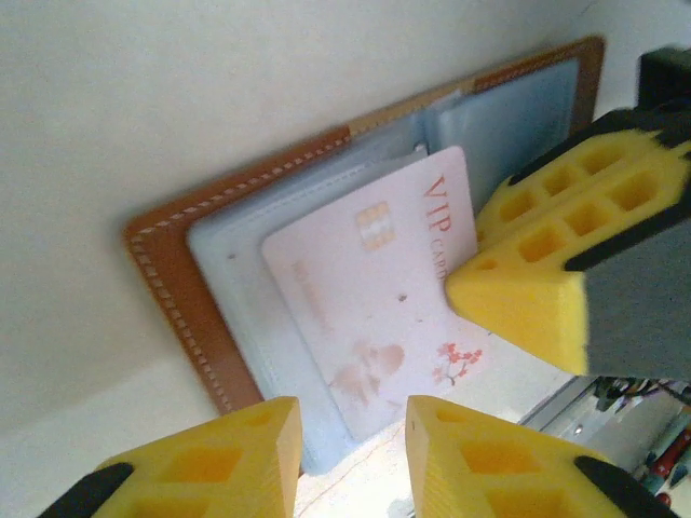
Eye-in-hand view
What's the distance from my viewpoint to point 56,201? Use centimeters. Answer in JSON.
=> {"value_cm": 7.7}
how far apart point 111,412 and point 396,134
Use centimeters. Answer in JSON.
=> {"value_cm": 9.8}
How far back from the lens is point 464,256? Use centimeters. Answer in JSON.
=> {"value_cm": 12.4}
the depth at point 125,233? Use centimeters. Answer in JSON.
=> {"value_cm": 8.4}
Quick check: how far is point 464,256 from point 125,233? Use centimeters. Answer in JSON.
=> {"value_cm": 8.9}
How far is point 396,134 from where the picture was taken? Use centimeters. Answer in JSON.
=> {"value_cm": 11.1}
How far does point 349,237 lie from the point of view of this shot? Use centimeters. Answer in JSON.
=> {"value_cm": 10.4}
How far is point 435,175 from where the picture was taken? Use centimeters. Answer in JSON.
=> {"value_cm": 10.9}
